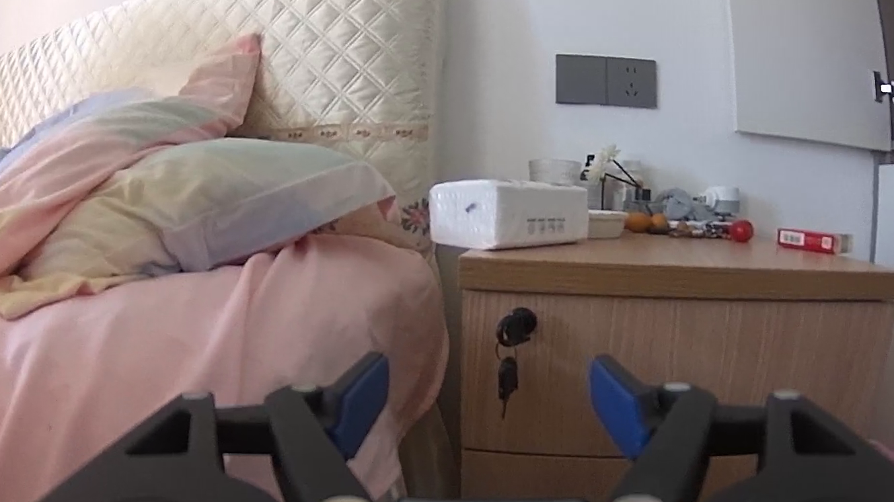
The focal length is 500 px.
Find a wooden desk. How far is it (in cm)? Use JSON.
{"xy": [682, 265], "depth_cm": 35.2}
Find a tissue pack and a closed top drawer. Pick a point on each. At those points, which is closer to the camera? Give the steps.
Tissue pack: pixel (507, 214), depth ≈ 40.8 cm
Closed top drawer: pixel (702, 372), depth ≈ 36.6 cm
Comparison: 36.6 < 40.8
Closer to the camera: closed top drawer
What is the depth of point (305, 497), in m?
0.062
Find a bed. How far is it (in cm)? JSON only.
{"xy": [198, 325], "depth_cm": 23.9}
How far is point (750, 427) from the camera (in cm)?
8.8
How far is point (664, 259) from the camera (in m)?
0.384
